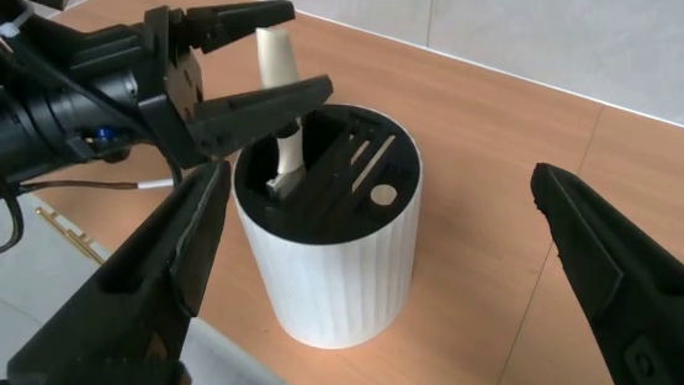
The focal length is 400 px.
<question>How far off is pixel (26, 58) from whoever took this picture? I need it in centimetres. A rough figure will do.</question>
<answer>22 cm</answer>
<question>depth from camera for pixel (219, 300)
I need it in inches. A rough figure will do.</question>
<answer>19 in</answer>
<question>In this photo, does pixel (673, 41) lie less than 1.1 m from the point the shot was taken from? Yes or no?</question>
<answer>yes</answer>
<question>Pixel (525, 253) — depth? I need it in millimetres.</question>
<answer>482 mm</answer>
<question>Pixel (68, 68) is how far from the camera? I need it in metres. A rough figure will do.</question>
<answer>0.23 m</answer>
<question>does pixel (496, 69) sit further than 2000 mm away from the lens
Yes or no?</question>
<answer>no</answer>
